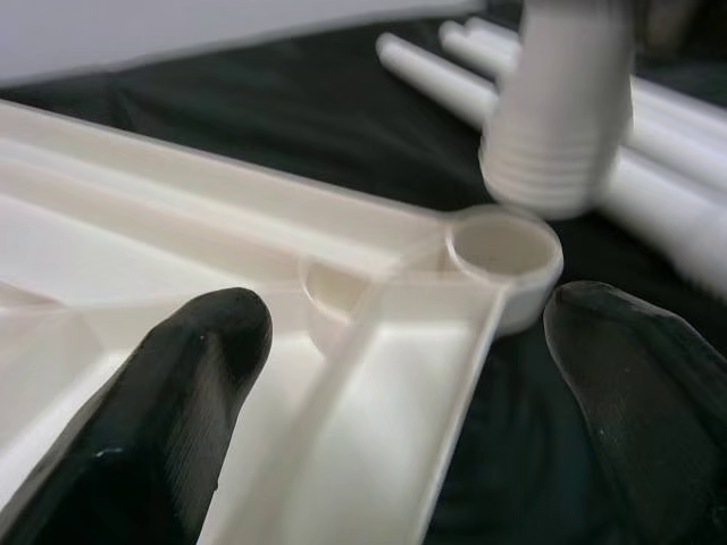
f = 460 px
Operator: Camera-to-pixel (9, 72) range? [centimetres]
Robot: around 40.8 cm
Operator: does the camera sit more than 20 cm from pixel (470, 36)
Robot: yes
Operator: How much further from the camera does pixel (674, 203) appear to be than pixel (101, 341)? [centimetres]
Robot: around 3.9 cm
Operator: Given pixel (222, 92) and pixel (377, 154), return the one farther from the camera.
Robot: pixel (222, 92)
